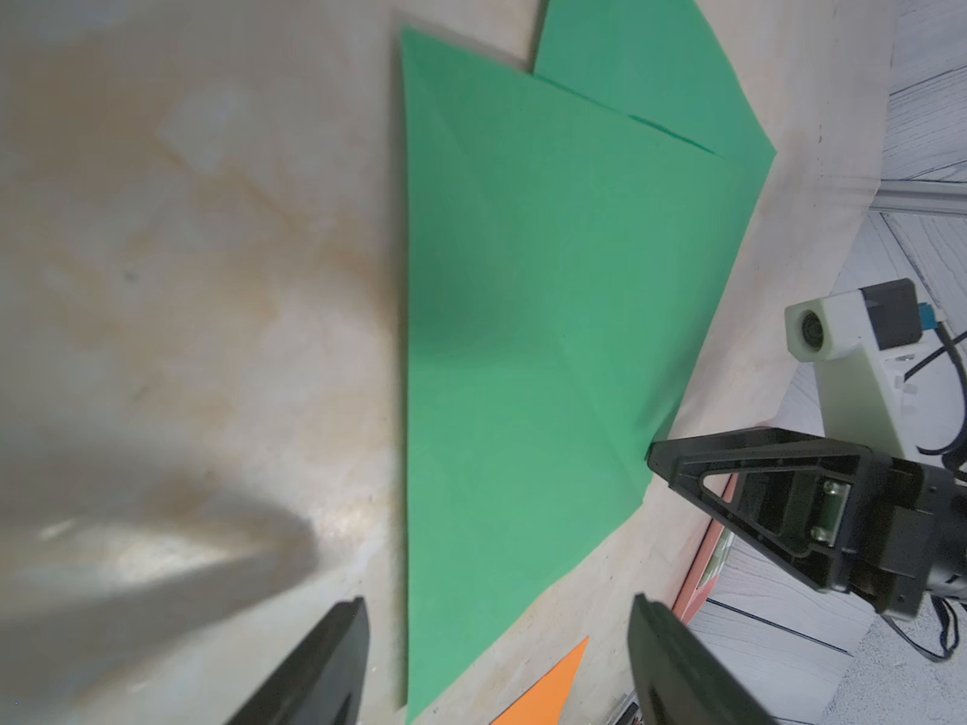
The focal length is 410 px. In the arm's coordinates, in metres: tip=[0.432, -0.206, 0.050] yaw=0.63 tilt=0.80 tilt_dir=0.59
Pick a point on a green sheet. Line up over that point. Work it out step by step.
Green sheet: pixel (576, 217)
Spot straight below the gripper: (406, 531)
Error right in the picture: about 0.067 m
Error up in the picture: about 0.072 m
Picture right, in the arm's axes = (cos(yaw), sin(yaw)) = (cos(0.63), sin(0.63)) = (0.808, 0.589)
Picture up, in the arm's axes = (-sin(yaw), cos(yaw)) = (-0.589, 0.808)
Move = error right * picture right + error up * picture up = 0.067 * (0.808, 0.589) + 0.072 * (-0.589, 0.808) = (0.012, 0.098) m
New position = tip + move = (0.432, -0.206) + (0.012, 0.098) = (0.444, -0.108) m
Distance to move = sqrt(0.012^2 + 0.098^2) = 0.099 m
Already lined up (within 0.02 m)? 0.099 >= 0.02, so no
